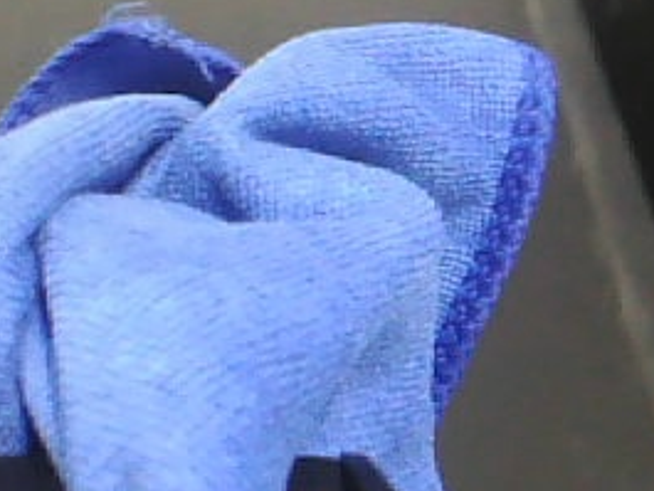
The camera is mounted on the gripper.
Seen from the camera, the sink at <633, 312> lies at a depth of 49 centimetres.
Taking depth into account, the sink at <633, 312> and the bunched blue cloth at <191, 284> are 40 centimetres apart.
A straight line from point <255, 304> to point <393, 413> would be 3 centimetres long.
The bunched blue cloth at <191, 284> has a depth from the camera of 11 centimetres.
